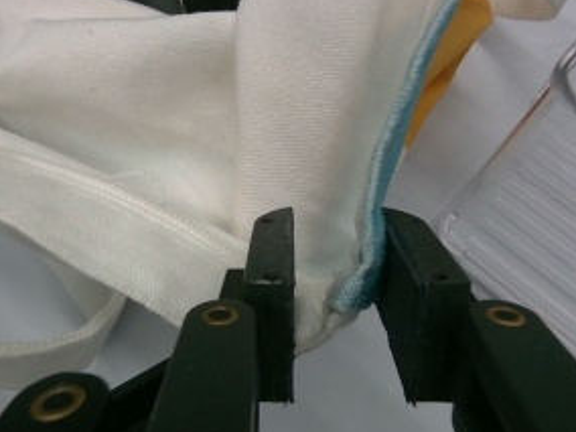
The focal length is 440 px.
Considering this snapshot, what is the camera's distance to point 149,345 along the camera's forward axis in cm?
13.3

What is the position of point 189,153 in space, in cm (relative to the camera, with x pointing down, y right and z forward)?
(-1.9, -3.0, 13.5)

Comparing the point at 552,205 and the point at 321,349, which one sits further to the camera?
the point at 552,205

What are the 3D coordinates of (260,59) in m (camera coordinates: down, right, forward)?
(-0.035, -0.006, 0.099)

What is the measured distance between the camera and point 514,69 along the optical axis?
7.58 inches

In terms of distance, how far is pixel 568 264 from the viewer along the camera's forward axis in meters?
0.154

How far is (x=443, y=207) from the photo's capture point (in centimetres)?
16.2

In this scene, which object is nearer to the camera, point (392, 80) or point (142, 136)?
point (392, 80)

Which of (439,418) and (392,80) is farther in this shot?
(439,418)

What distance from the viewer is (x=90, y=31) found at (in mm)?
130

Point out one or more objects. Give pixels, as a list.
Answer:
- bag (72, 96)

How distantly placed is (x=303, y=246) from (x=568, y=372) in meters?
0.056

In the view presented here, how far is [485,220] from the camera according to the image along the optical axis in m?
0.160

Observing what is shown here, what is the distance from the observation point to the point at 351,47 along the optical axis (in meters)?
0.091

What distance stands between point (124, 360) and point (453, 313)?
9.2 cm

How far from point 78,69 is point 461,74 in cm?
15.2

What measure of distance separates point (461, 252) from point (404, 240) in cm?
7.8

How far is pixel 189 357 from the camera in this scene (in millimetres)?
60
